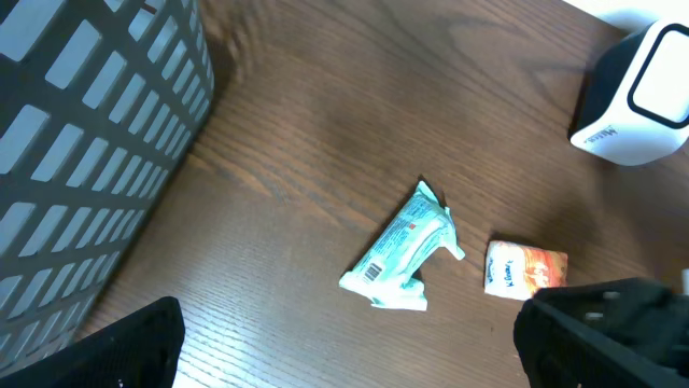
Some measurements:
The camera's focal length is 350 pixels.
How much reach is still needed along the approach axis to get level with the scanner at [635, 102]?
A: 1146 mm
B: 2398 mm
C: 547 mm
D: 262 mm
D: 262 mm
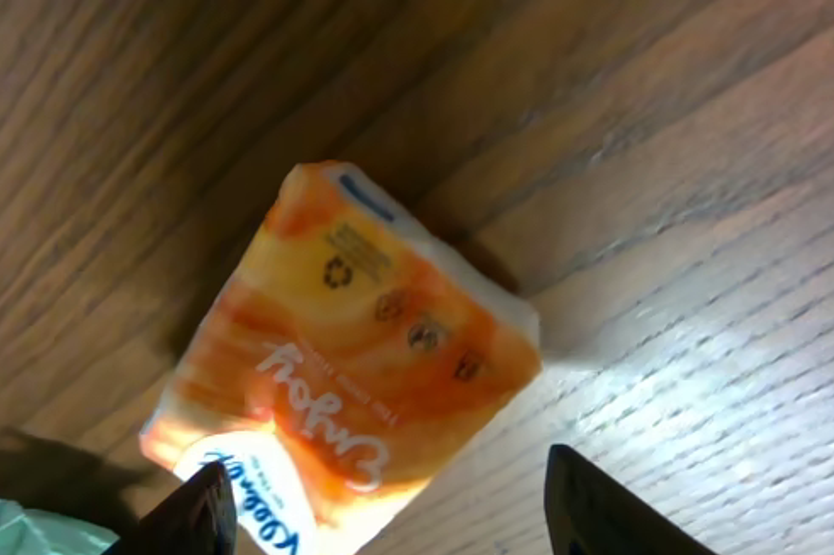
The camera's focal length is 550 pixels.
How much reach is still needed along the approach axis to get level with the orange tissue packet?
9 mm.
